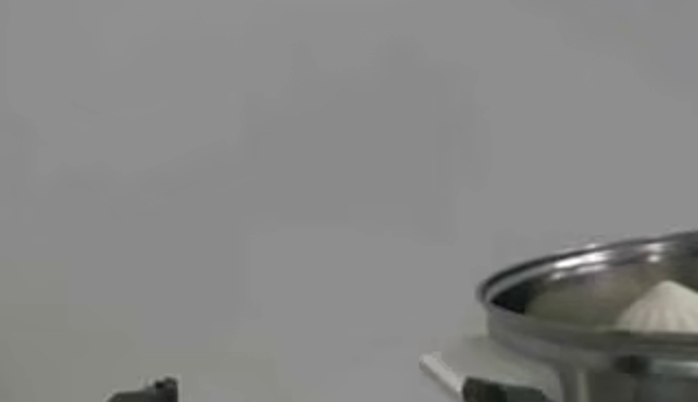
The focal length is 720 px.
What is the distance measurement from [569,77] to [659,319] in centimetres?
28.9

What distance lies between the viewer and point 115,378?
0.642 meters

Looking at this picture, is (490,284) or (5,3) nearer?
(490,284)

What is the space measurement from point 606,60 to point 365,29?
222 mm

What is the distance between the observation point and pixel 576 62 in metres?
0.677

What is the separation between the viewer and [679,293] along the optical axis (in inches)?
18.10

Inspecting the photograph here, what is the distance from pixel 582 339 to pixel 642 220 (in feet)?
1.373

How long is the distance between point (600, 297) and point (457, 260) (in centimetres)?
18.6

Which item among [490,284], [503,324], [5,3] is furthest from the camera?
[5,3]

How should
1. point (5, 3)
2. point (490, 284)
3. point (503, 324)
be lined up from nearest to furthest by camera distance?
point (503, 324), point (490, 284), point (5, 3)

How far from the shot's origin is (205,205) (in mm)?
644

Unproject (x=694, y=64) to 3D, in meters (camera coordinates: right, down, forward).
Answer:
(0.313, -0.123, 0.689)

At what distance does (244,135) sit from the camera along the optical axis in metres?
0.646

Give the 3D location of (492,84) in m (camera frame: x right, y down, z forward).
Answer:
(0.128, -0.105, 0.669)

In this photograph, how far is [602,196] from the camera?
0.685m

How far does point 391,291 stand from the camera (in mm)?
668

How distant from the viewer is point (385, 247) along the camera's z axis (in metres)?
0.665

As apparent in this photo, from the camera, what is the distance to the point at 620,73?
26.82 inches

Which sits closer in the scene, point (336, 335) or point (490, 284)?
point (490, 284)

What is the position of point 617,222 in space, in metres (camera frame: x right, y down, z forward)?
(0.246, 0.021, 0.689)

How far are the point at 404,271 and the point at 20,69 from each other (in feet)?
1.284

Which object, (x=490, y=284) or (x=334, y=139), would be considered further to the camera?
(x=334, y=139)

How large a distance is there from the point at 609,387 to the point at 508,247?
1.241 ft
